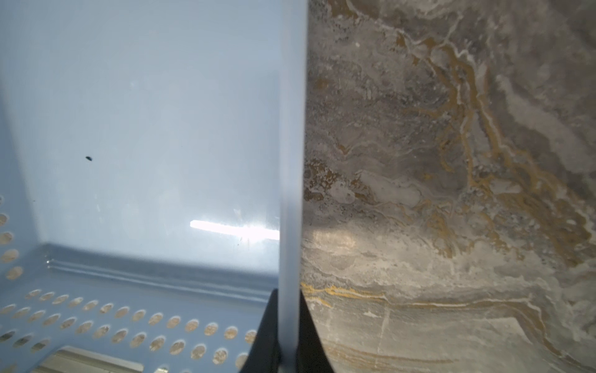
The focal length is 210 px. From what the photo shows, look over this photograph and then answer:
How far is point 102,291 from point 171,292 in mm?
54

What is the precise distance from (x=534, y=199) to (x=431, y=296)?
0.264 feet

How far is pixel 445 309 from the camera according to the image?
0.142m

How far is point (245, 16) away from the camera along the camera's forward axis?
0.119 metres

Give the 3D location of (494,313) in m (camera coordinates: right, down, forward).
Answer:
(0.136, 0.080, 0.138)

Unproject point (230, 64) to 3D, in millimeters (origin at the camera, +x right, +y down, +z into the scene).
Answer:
(-35, -66, 124)

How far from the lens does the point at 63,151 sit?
156mm

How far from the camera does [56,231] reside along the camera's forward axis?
0.573 feet

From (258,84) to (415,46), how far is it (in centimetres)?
9.1

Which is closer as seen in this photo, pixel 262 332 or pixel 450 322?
pixel 262 332

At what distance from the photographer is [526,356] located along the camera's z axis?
14.0 centimetres

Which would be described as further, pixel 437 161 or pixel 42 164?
pixel 42 164

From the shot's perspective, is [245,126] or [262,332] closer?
[262,332]

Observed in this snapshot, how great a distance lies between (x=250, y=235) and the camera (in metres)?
0.148

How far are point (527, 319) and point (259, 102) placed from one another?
0.708ft

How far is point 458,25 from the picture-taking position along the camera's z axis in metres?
0.111

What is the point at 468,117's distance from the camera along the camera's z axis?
0.119 meters

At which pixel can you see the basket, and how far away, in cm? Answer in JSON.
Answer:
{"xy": [129, 112], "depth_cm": 13.9}
